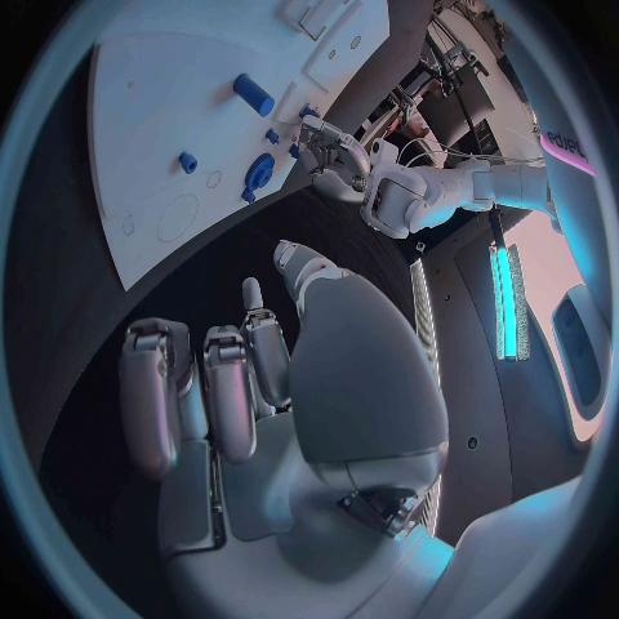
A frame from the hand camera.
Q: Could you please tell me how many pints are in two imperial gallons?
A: 16 pints
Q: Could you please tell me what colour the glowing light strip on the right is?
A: The glowing light strip is cyan.
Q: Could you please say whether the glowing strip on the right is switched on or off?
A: Switched on
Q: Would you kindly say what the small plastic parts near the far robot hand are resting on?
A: A white surface
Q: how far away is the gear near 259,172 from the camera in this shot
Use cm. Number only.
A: 26
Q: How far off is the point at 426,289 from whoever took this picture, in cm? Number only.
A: 209
